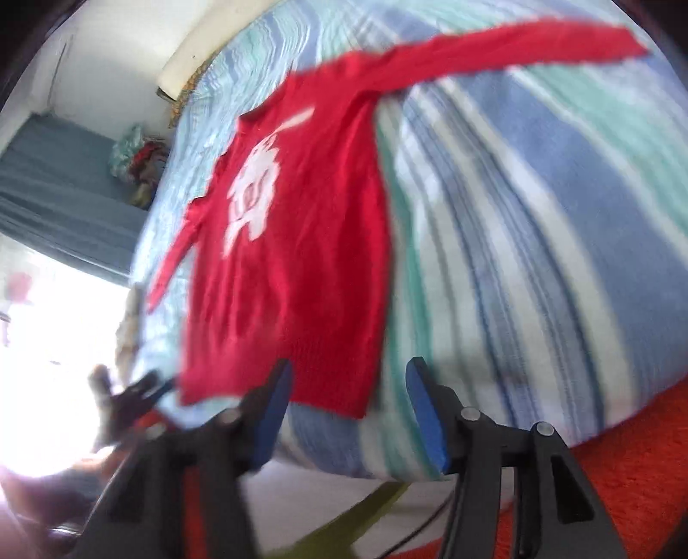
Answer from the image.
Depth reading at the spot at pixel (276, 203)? About 25.5 centimetres.
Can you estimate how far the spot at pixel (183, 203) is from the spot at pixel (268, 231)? About 55.8 centimetres.
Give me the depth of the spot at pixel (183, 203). About 60.5 centimetres.
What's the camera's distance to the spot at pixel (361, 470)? About 14.3 centimetres.
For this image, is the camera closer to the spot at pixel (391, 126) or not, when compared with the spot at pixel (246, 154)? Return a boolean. True
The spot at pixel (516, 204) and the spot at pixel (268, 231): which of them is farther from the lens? The spot at pixel (268, 231).
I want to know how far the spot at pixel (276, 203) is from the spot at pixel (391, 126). About 13.6 centimetres.
